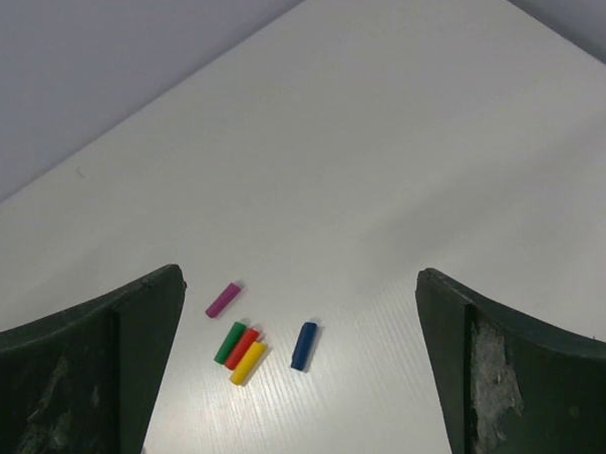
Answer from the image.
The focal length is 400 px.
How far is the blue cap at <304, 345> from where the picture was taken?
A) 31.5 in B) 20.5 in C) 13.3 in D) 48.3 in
C)
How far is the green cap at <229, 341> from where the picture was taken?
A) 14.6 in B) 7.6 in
A)
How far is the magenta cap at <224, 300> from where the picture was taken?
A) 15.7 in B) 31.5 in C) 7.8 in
A)
